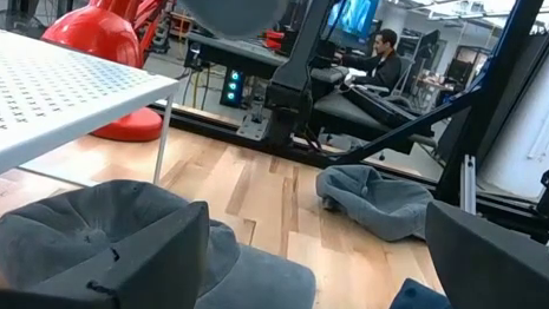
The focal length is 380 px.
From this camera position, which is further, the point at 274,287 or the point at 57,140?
the point at 274,287

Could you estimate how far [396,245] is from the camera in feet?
1.790

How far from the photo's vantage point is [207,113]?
2.695 feet

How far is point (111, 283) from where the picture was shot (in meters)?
0.063

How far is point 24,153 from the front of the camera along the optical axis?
20.0cm

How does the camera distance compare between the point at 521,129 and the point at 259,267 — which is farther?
the point at 521,129

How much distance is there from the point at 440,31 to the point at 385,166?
3.717 m

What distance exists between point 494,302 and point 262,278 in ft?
0.895

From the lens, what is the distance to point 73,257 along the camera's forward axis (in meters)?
0.295

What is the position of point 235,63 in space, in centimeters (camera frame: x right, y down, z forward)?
(-10.9, -25.8, 107.5)

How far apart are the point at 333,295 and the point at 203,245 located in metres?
0.344

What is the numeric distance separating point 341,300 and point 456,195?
18.16 inches

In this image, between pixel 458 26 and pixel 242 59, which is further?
pixel 458 26

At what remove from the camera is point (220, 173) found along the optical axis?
61.1 cm

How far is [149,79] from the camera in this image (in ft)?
1.300

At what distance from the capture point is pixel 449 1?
3.833 meters

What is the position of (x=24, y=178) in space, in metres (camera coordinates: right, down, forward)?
(-0.293, 0.028, 0.452)
